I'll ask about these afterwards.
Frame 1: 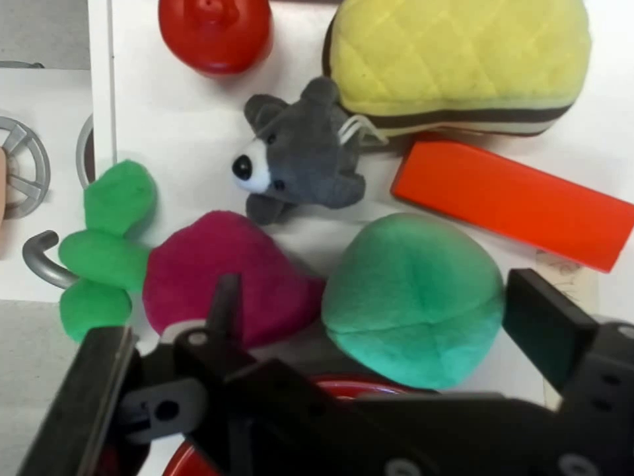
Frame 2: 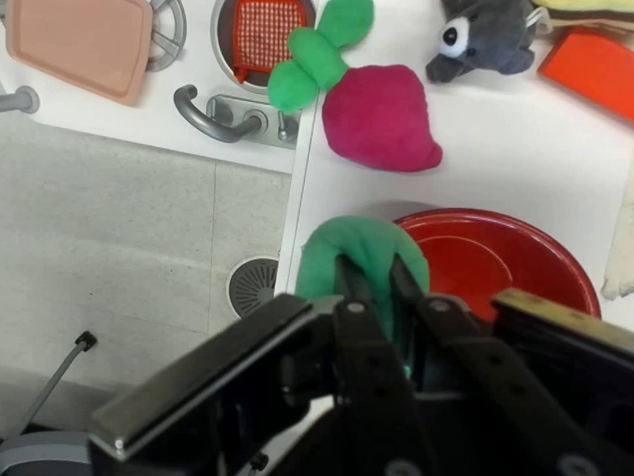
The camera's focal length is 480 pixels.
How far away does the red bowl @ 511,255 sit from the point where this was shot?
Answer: Approximately 322 millimetres.
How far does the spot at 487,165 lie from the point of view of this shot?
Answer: Approximately 313 millimetres.
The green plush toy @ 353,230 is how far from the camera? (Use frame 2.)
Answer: Approximately 178 millimetres.
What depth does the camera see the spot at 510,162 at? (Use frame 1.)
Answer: Approximately 197 millimetres.
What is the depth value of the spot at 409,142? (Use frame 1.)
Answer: Approximately 207 millimetres.
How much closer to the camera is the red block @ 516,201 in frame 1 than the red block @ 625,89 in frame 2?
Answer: 74 millimetres.
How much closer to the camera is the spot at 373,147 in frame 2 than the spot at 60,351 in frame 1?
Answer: 864 millimetres.
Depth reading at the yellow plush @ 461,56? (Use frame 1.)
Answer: Approximately 157 millimetres.
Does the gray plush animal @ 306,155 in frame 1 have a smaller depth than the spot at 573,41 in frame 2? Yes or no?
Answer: Yes.
